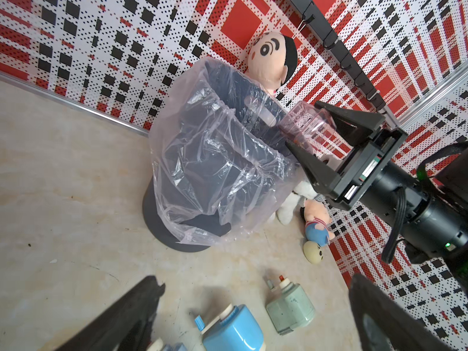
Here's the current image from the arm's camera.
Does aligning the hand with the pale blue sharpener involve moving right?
no
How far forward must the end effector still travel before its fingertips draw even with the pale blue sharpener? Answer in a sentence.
The forward distance from the fingertips along the approach axis to the pale blue sharpener is 99 millimetres.
